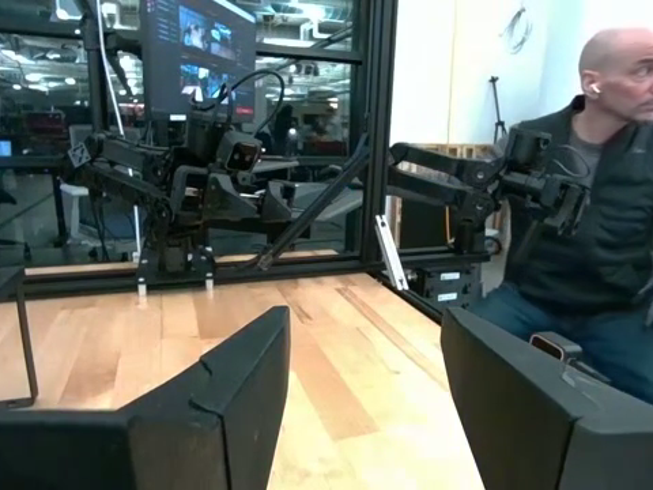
- At what distance from the camera does the spot at pixel (245, 387) appear? Roughly is fine.
- I'd say 3 inches.
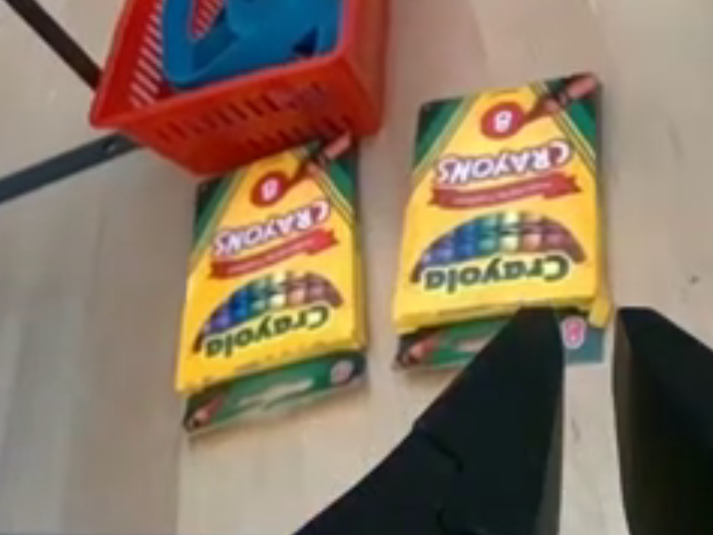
- At what distance from the camera does the boxes at (500, 211) appear? Roughly is fine.
- I'd say 12 inches.
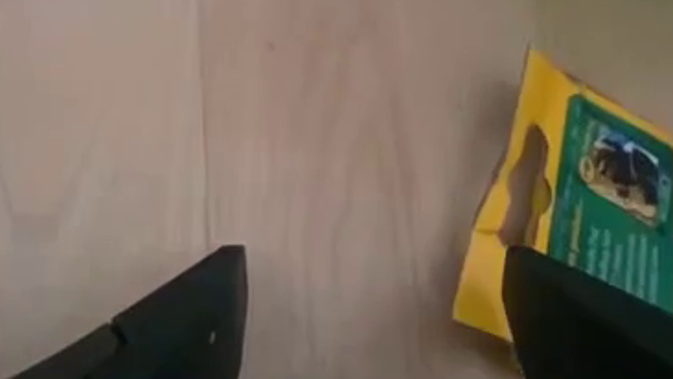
- At what distance from the camera does the spot at pixel (433, 127) appear? Roughly is fine.
- I'd say 5 inches.
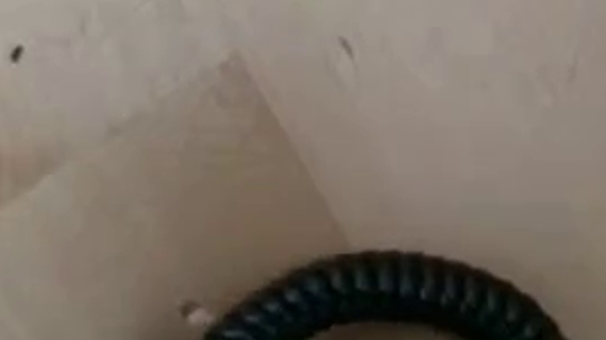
- At what distance from the camera does the spot at pixel (343, 98) appear? Roughly is fine.
- I'd say 4 inches.
